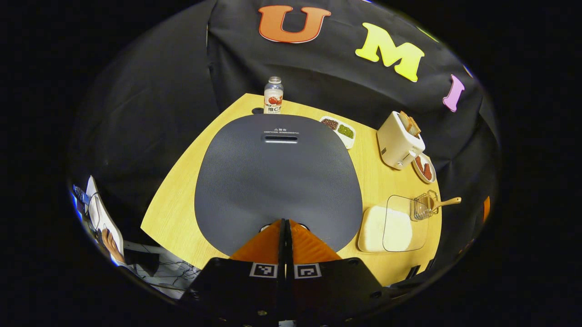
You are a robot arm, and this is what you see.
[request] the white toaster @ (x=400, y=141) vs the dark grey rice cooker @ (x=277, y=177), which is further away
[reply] The white toaster
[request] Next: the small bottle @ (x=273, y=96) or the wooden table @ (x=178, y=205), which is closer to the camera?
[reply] The wooden table
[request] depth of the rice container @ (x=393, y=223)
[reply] Approx. 27.9 cm
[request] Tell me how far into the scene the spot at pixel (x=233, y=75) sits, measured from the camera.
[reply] Approx. 58.2 cm
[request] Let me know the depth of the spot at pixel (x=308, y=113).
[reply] Approx. 56.4 cm
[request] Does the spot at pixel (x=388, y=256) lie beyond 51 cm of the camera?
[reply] No
